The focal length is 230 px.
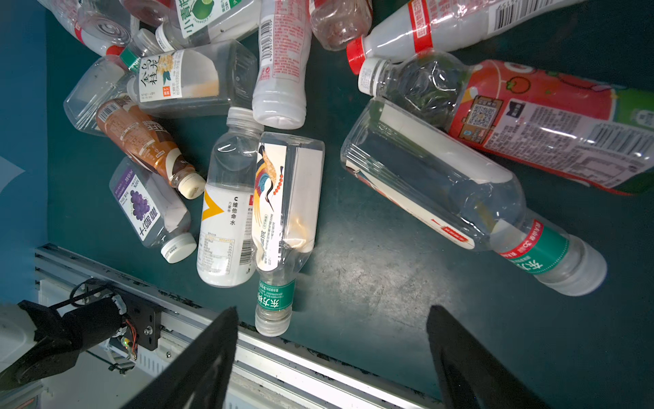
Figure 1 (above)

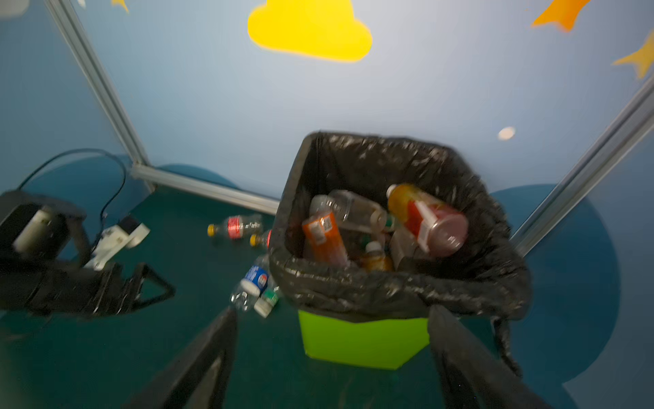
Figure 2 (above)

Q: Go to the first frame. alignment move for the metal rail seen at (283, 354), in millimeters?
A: Jog 56mm to the left and 223mm down.
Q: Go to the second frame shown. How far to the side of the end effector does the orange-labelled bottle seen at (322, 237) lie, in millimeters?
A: Looks like 5mm to the left.
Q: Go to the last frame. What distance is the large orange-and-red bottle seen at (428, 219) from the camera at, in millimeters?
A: 344mm, roughly.
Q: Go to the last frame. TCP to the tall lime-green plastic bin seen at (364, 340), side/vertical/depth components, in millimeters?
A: 68mm to the right, 315mm down and 186mm forward in the gripper frame.
